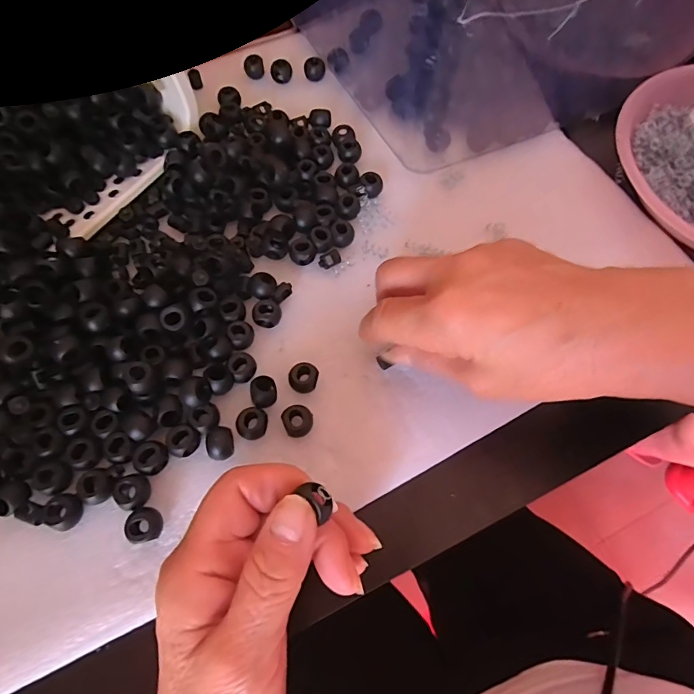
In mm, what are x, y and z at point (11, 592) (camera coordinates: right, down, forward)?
(-167, 122, 225)

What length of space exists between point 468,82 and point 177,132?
0.723 feet

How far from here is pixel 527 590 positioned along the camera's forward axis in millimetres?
486

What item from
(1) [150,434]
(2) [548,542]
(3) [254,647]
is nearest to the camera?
(3) [254,647]

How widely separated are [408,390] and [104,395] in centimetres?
17.1

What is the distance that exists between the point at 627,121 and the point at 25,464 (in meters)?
0.44

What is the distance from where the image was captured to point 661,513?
0.91 meters

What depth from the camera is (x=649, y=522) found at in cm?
92.1

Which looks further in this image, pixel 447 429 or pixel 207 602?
pixel 447 429

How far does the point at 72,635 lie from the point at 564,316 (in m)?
0.27

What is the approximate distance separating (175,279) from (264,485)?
150mm

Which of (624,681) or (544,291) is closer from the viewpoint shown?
(544,291)

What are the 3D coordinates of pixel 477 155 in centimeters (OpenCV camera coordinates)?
(9.8, -14.4, 33.9)

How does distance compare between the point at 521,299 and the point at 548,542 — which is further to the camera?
the point at 548,542

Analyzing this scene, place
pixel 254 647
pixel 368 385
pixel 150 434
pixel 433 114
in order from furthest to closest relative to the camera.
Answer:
1. pixel 433 114
2. pixel 368 385
3. pixel 150 434
4. pixel 254 647

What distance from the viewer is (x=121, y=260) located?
0.29 m

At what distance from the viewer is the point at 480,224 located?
1.027ft

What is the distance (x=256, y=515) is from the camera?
0.19 metres

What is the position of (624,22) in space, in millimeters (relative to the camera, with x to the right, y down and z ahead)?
(221, -259, 360)

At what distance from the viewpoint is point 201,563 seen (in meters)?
0.17

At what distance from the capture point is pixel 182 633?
0.533 ft

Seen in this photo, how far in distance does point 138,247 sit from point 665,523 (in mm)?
1074

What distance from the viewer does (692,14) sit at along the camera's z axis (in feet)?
1.19
